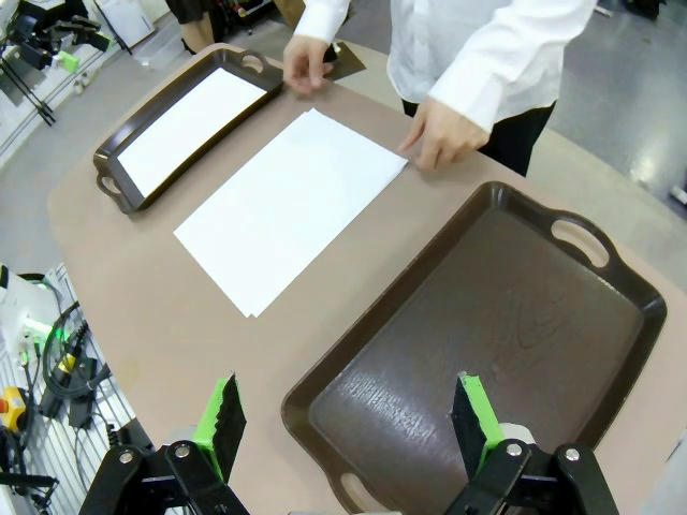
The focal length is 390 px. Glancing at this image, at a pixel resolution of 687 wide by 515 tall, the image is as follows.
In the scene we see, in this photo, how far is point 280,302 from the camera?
0.48 metres

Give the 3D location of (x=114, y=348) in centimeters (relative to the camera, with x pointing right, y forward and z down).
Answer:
(-35.1, 50.6, 12.1)

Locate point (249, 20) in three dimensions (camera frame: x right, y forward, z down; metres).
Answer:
(-0.740, 2.495, -1.911)

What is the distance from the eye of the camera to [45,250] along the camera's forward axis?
2.00 m

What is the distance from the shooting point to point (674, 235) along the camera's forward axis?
3.952 ft

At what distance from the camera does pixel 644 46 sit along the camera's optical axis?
1.69 metres

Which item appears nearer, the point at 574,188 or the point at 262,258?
the point at 262,258

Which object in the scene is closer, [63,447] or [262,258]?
[262,258]

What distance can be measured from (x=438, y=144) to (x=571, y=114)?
1.60 metres

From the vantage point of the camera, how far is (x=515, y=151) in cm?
77.9

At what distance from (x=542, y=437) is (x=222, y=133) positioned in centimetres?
65.0

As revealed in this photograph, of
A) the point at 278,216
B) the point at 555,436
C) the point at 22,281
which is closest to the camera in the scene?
the point at 555,436

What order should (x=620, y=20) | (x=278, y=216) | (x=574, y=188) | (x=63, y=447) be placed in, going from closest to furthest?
(x=278, y=216) < (x=63, y=447) < (x=574, y=188) < (x=620, y=20)

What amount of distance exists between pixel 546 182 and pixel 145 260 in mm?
1484

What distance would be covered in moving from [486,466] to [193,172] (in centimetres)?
65.7

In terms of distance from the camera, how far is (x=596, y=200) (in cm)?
134.9

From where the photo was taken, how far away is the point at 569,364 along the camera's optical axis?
1.197 feet

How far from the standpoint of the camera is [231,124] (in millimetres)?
622

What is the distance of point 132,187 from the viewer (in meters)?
0.65

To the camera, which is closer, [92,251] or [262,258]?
[262,258]

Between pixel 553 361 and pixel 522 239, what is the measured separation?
0.15 meters

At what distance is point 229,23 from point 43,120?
2.35m

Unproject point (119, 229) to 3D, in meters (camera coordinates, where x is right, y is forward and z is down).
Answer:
(-0.405, 0.611, -0.071)
